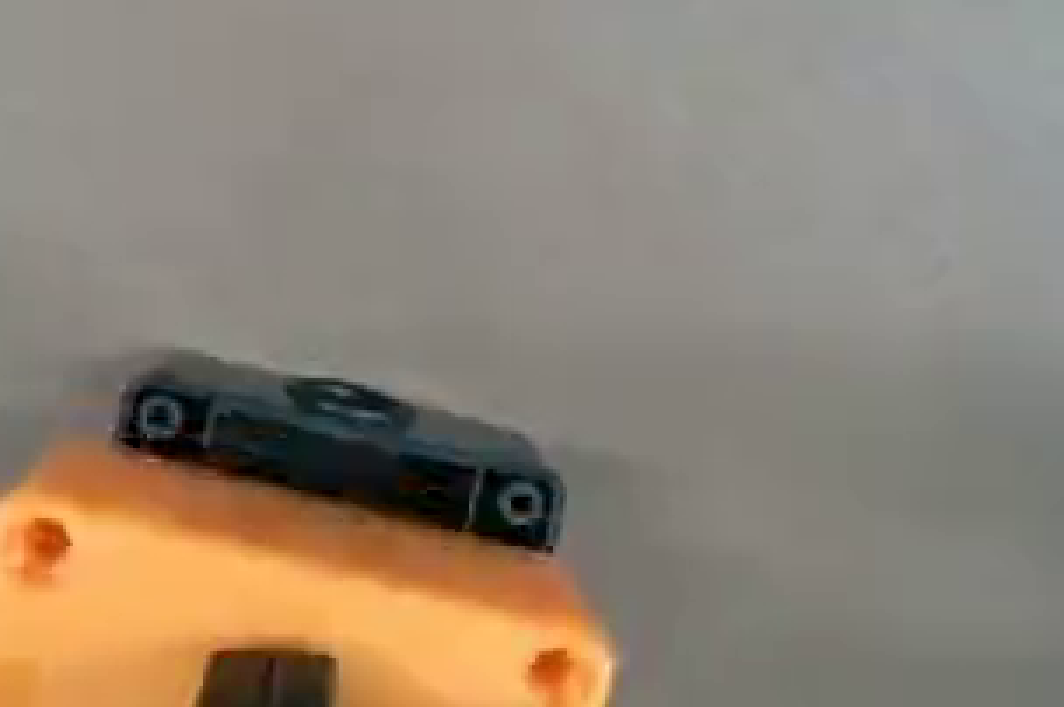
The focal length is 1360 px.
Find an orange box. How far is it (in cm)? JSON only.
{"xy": [239, 568], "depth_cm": 16.4}
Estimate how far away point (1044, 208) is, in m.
0.237
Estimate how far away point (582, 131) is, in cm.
23.5
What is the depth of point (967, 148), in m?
0.236
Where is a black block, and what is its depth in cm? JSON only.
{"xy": [344, 449], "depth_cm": 20.6}
